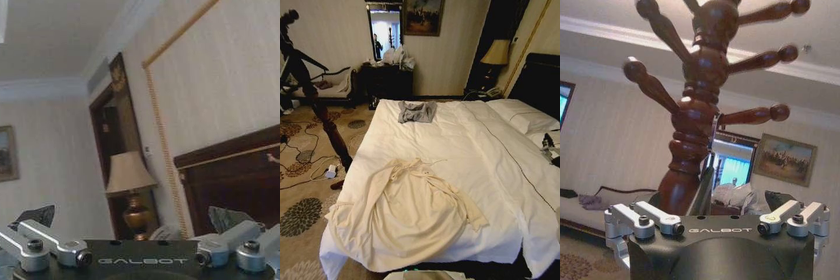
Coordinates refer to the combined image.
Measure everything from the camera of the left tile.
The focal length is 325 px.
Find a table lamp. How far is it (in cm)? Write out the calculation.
Location: (130, 186)
Edges: (112, 156), (150, 220)
Span in the image = √((150 − 112)² + (220 − 156)²) = 74 px
Real span ≈ 59.7 cm
Depth = focal length × real span ÷ span in the image = 325 × 59.7 ÷ 74 = 262.2 cm
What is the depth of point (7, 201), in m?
3.500
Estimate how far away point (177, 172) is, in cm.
226.8
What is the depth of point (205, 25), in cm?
192.4
